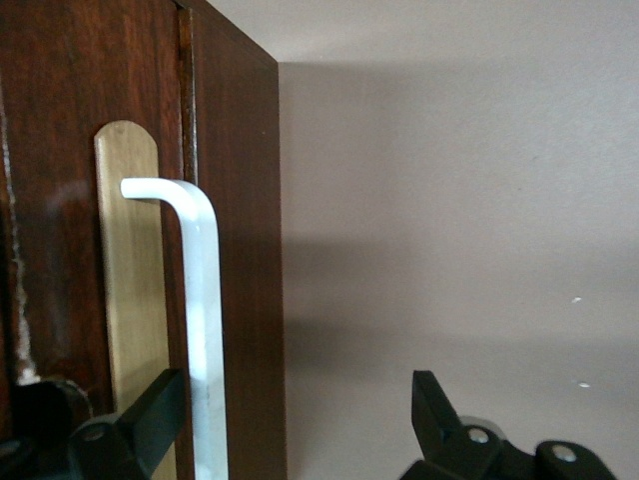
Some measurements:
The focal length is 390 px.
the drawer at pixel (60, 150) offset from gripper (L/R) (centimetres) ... left by 7.0
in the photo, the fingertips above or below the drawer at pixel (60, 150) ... below
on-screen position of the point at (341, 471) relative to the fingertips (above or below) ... below
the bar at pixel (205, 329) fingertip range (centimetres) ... 5.3
